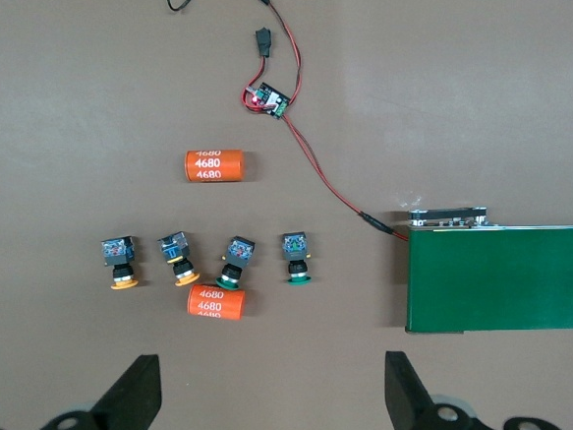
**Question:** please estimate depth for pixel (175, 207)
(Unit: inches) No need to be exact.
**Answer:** 24 in.

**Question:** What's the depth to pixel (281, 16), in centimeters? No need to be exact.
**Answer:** 56 cm.

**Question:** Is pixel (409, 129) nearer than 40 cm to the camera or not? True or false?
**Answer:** False.

